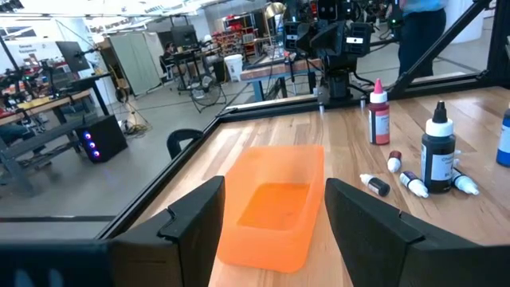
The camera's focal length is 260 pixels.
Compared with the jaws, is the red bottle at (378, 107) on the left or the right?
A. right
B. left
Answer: A
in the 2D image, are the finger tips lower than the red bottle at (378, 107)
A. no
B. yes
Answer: B
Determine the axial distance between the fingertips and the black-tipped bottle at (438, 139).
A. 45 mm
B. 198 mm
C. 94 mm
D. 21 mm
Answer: B
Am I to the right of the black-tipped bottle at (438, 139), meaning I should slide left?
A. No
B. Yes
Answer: A
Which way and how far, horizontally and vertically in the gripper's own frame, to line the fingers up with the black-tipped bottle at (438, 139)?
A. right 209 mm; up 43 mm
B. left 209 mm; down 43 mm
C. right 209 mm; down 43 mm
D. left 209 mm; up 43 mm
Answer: C
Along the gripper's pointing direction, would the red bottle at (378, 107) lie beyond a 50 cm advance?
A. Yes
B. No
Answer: B
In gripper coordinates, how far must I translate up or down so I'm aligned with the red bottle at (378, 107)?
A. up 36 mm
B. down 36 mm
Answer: B
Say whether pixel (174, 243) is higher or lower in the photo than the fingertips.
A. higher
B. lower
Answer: B
